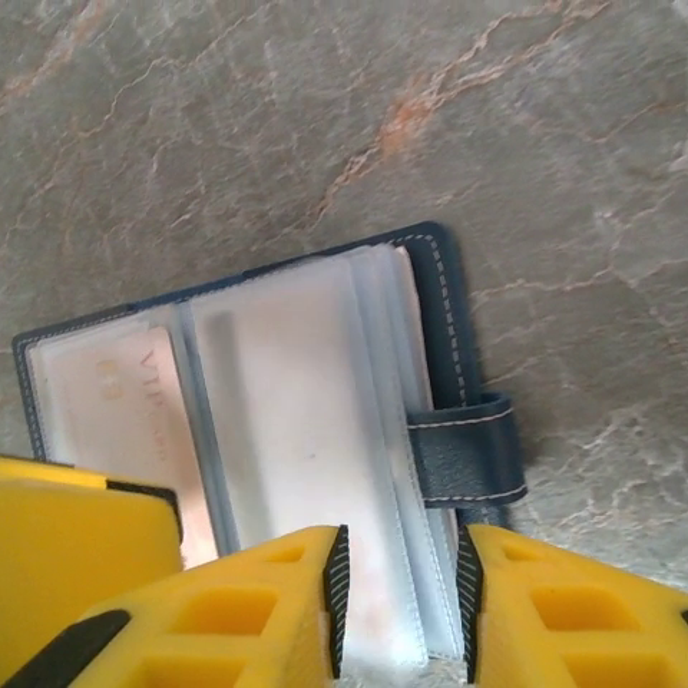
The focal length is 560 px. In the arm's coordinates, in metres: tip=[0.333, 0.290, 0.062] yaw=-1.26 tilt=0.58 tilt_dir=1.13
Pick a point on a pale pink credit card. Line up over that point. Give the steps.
Pale pink credit card: pixel (116, 419)
Where the gripper would land: (467, 491)
Gap right in the picture ≈ -0.109 m
Gap up in the picture ≈ 0.007 m
Picture right, in the arm's axes = (cos(yaw), sin(yaw)) = (cos(-1.26), sin(-1.26)) = (0.306, -0.952)
Picture up, in the arm's axes = (-sin(yaw), cos(yaw)) = (0.952, 0.306)
Move = gap right × picture right + gap up × picture up = -0.109 × (0.306, -0.952) + 0.007 × (0.952, 0.306) = (-0.027, 0.106) m
Goal = tip + move = (0.333, 0.290) + (-0.027, 0.106) = (0.306, 0.396) m
Distance to move = √((-0.027)² + 0.106²) = 0.109 m
Lined up already (within 0.02 m)? 0.109 ≥ 0.02, so no
